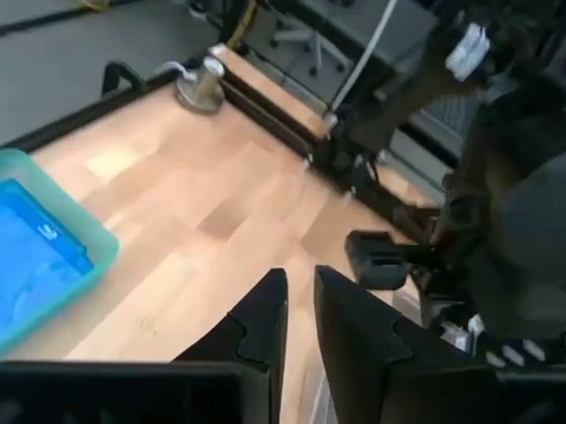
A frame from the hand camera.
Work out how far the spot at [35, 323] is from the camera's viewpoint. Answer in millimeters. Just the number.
373
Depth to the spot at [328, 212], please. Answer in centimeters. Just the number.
74.4
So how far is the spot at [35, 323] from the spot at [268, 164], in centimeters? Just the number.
48.4
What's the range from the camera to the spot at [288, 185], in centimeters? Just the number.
73.9
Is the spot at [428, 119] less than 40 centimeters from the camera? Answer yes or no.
No
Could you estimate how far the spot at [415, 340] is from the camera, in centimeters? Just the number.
6.5
